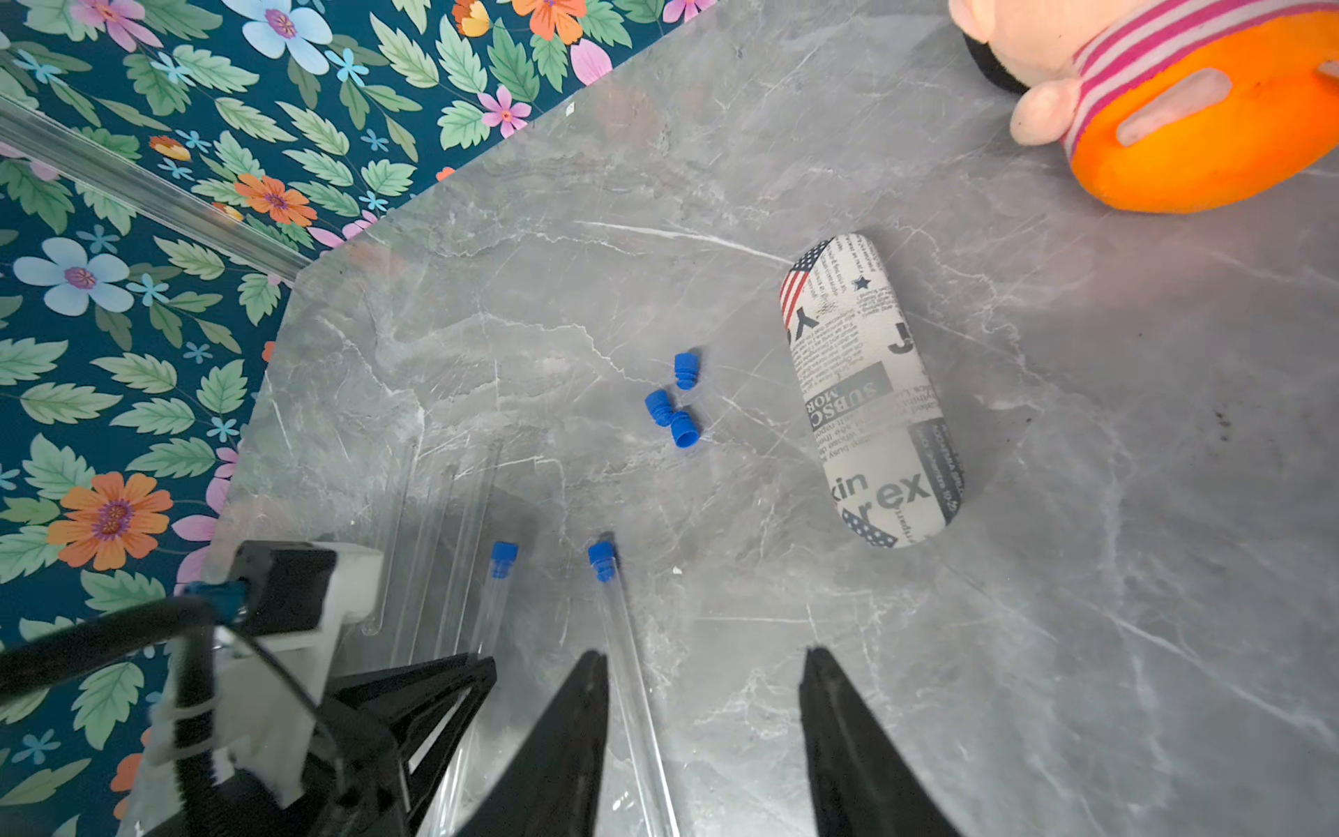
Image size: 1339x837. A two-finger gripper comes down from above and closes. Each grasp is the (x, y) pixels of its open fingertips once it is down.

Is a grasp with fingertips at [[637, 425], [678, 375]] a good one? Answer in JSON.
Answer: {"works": false, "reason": "blocked"}

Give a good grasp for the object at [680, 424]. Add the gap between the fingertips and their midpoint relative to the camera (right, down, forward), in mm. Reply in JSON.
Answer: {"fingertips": [[655, 444], [694, 397]], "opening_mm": 39, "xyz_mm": [-9, 8, 306]}

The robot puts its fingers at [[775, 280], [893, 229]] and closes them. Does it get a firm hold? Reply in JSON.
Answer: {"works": false, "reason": "slips"}

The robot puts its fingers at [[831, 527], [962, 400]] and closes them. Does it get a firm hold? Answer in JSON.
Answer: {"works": true}

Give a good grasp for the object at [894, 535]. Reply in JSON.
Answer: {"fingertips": [[791, 412], [943, 357]]}

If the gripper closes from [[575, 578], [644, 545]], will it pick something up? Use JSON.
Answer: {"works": true}

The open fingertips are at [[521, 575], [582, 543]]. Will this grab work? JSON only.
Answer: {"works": false, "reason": "misses"}

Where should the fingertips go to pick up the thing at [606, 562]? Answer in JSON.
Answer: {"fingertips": [[588, 574], [630, 549]]}

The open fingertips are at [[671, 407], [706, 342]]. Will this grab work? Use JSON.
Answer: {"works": false, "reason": "blocked"}

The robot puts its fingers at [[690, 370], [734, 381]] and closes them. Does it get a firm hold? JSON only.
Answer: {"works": false, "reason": "finger_hits_object"}

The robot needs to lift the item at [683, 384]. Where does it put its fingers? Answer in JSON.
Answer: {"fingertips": [[667, 370], [710, 377]]}

